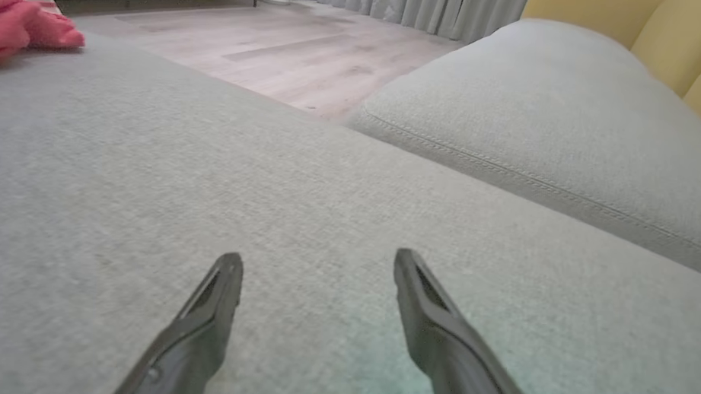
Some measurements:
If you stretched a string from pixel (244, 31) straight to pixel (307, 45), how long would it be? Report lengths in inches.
Around 14.4in

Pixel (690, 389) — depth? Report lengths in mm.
Around 132mm

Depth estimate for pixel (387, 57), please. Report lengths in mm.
Around 2310mm

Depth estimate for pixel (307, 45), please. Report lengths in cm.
Around 217.8cm

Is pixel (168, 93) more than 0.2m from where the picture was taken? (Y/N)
Y

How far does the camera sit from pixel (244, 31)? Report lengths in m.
Around 2.174m

